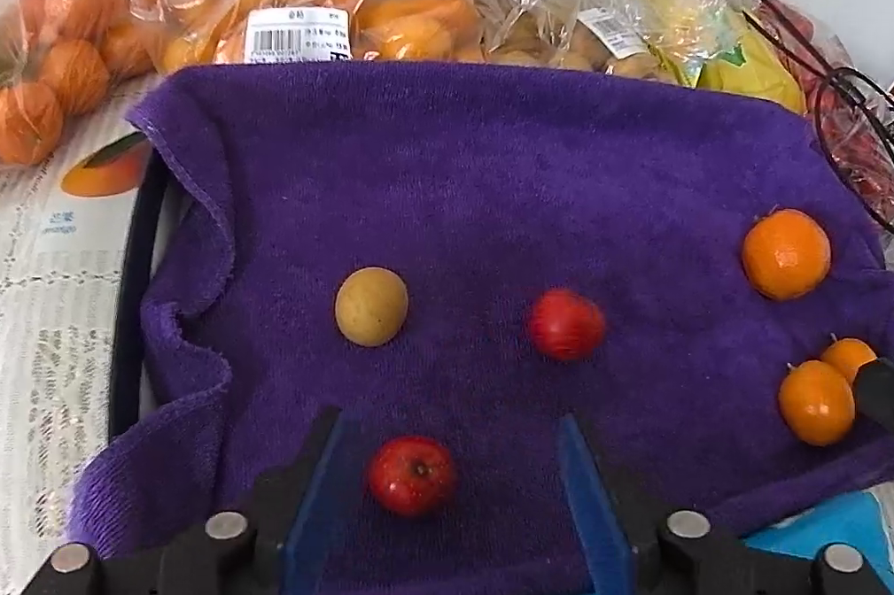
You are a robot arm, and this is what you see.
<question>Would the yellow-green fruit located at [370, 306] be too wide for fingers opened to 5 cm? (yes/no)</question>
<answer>no</answer>
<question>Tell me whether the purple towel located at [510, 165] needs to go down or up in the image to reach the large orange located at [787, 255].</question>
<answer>down</answer>
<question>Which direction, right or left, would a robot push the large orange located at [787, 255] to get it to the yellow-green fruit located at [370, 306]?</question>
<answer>left</answer>
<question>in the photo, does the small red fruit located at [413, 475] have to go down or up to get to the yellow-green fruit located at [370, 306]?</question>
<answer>up</answer>
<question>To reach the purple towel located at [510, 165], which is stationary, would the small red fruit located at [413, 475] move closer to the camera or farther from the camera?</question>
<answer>farther</answer>
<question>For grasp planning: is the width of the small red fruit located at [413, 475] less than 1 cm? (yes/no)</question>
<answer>no</answer>
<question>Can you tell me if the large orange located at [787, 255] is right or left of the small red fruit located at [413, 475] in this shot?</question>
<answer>right</answer>
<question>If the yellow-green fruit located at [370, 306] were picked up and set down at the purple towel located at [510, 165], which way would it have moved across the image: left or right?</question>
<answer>right</answer>
